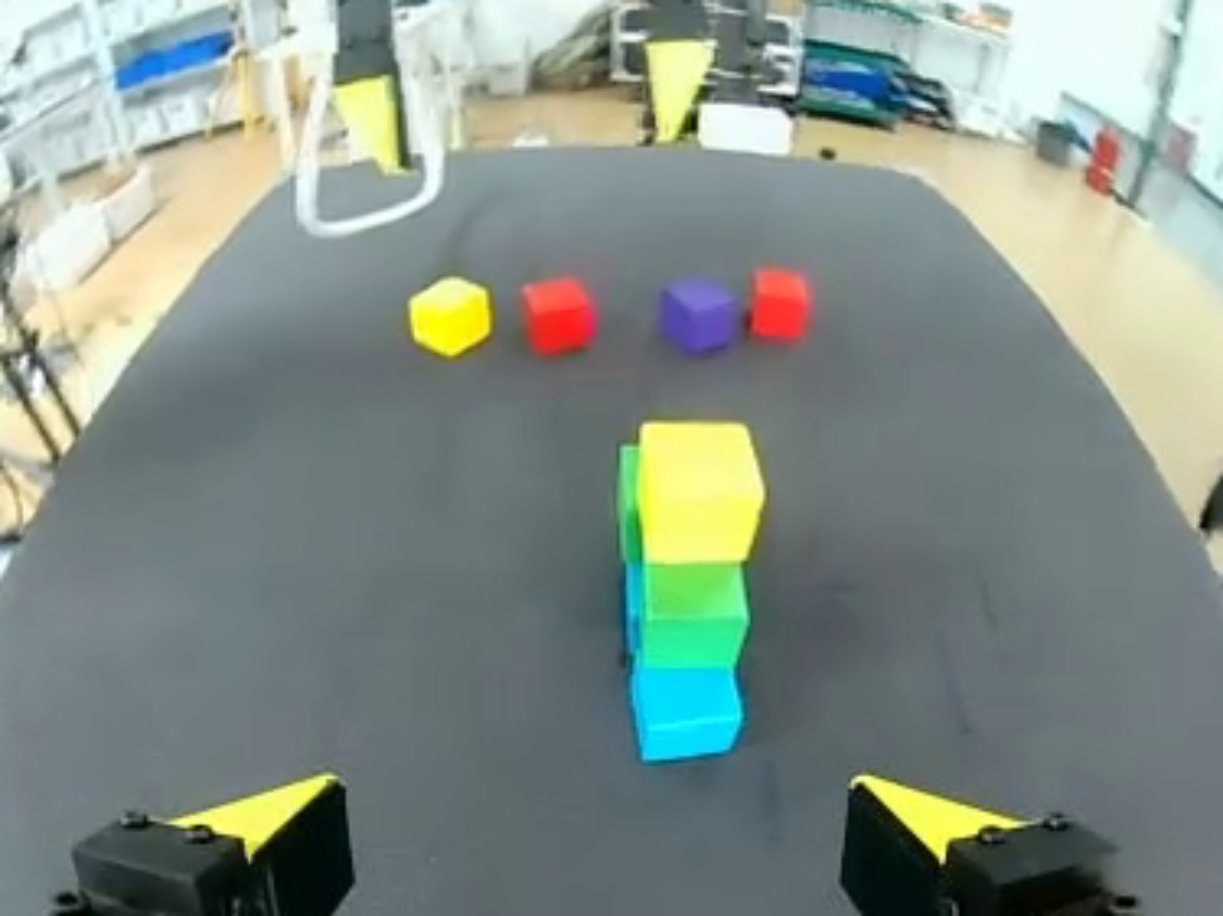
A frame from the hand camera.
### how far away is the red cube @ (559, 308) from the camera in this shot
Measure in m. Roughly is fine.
0.36m

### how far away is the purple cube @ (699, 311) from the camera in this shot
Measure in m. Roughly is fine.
0.36m

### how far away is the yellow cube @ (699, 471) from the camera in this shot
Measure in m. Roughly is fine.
0.19m

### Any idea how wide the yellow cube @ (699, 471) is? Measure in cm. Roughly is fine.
4cm

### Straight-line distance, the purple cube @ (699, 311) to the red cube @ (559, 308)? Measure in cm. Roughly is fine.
8cm

